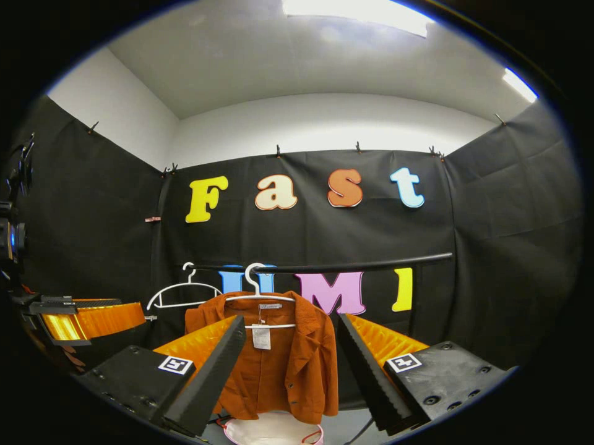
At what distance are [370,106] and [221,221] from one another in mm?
2011

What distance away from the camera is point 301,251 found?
0.92 m

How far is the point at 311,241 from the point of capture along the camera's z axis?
93.9cm

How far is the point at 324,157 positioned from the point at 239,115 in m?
1.32

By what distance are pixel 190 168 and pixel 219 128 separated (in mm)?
886

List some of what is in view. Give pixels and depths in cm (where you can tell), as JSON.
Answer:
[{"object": "hamper", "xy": [272, 431]}, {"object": "rail", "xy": [325, 268], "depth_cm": 35.6}]

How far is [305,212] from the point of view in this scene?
99.5 cm

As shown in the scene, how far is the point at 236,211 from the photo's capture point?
1012 millimetres

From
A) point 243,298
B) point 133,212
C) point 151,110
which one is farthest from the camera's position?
point 151,110

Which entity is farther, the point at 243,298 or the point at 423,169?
the point at 423,169

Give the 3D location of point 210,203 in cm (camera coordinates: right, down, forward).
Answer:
(-48.6, -12.3, 103.6)

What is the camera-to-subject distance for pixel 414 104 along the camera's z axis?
1726 mm

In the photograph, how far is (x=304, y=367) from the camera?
0.38 m

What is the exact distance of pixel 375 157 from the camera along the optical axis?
1.09m

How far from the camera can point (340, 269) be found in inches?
13.42

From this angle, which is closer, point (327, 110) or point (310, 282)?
point (310, 282)

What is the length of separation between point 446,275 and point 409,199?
21.17 inches

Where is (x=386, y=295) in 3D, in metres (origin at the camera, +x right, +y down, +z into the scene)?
(0.431, 0.389, 0.815)
